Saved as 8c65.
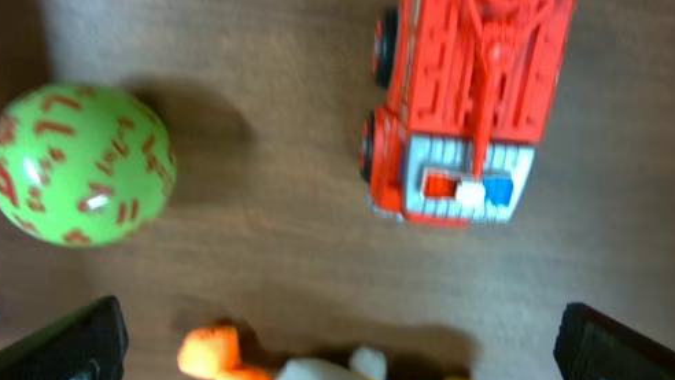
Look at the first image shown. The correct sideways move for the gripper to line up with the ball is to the left.
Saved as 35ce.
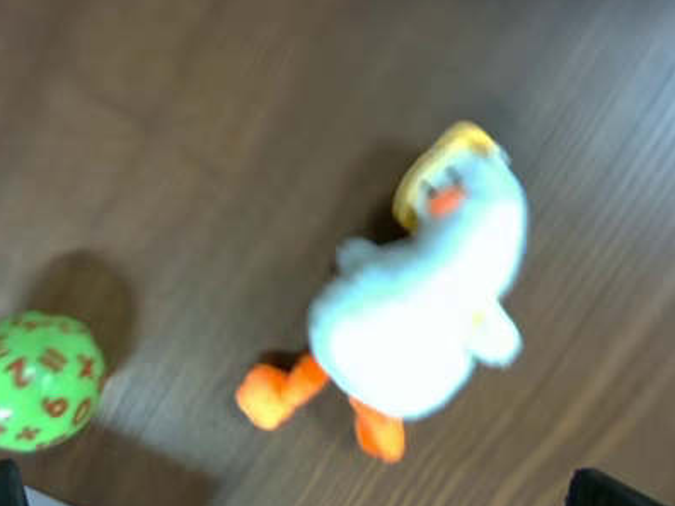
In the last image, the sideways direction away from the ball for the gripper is right.
